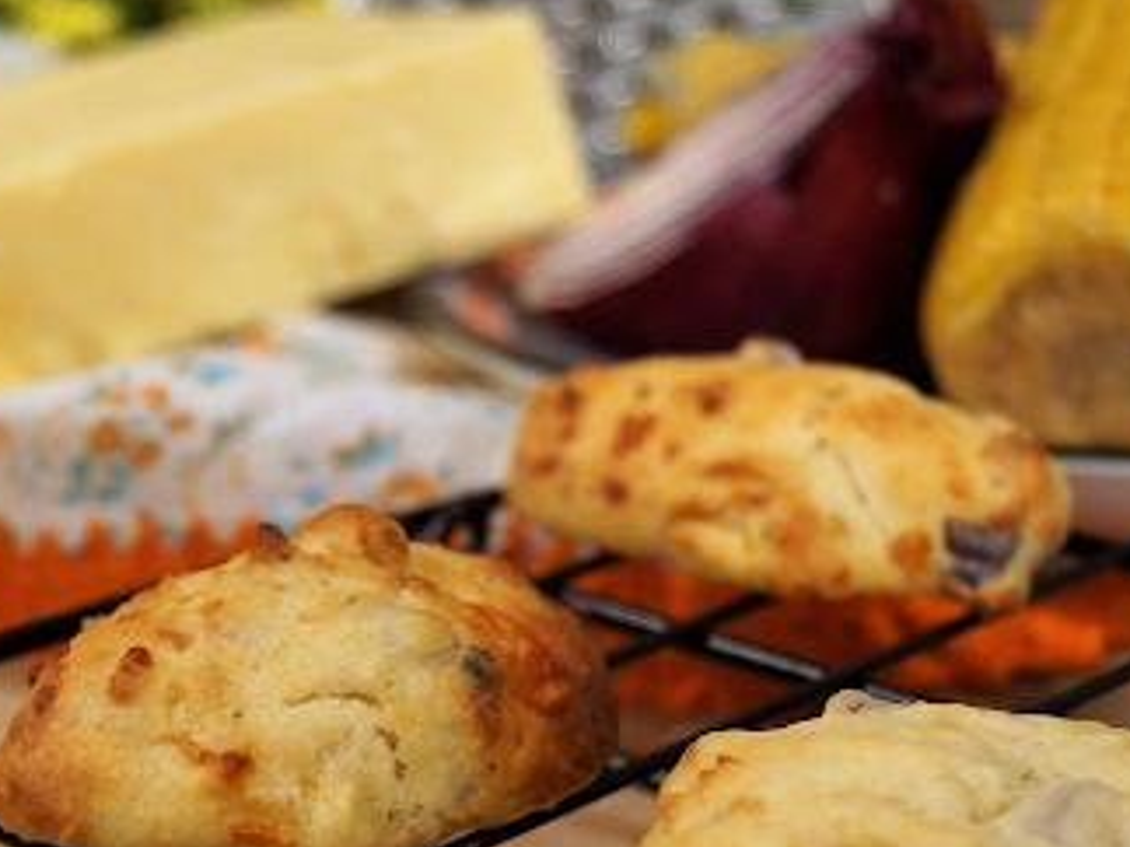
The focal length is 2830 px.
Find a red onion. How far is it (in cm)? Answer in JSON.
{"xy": [792, 204], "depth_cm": 37.6}
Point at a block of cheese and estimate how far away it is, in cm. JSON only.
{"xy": [197, 180], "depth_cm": 41.2}
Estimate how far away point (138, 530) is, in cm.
35.4
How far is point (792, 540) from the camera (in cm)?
28.1
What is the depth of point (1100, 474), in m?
0.32
